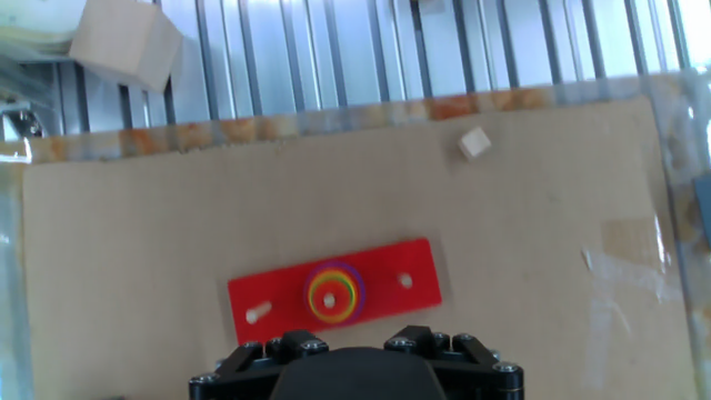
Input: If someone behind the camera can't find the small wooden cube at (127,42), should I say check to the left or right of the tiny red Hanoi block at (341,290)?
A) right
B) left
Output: B)
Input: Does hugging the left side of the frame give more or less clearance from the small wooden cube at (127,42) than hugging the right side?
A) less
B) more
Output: A)
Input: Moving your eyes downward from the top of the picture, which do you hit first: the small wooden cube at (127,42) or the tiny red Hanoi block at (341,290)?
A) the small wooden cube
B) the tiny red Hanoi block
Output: A)
